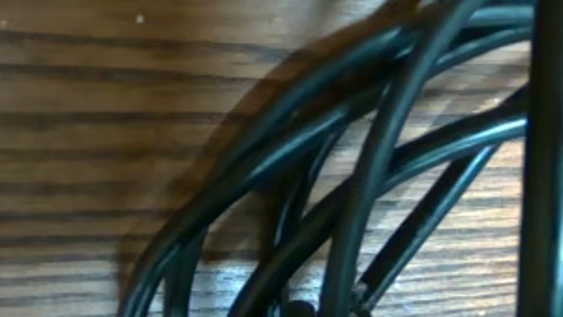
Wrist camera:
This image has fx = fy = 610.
Query: How far is the surface at x=167, y=137 from me, looking through this camera?
Result: 100 millimetres
Query: what is distance between the surface at x=190, y=211 and the surface at x=141, y=297
Result: 17 millimetres
Query: Give me the range from the camera to the surface at x=190, y=211.
Result: 98 millimetres
Query: How far off is the surface at x=160, y=141 from the surface at x=246, y=211?
Result: 18 millimetres
Query: From the camera, how far is the surface at x=141, y=297?
Result: 103 millimetres
Query: how far away is the surface at x=246, y=211 from the camera in this shot
Result: 105 millimetres
Query: depth of the surface at x=160, y=141
Result: 100 millimetres
